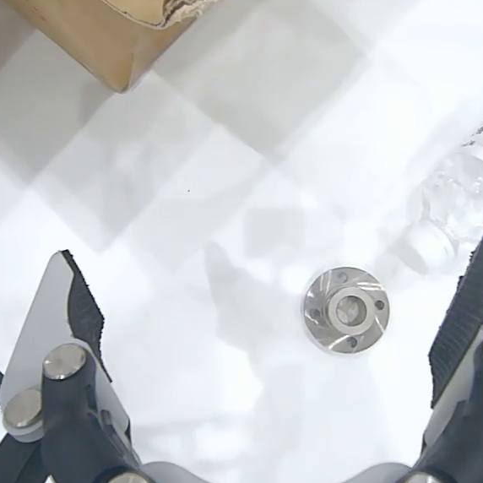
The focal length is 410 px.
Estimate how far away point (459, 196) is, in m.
0.25
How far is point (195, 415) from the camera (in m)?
0.26
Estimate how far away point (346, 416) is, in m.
0.26
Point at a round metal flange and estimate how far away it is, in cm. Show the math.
Location: (344, 306)
Edge pixels: (302, 310), (388, 310)
Apparent size = 388 − 302 = 86 px
True size ≈ 5.7 cm
Distance from the camera = focal length × true size ÷ apparent size = 410 × 5.7 ÷ 86 = 27.2 cm
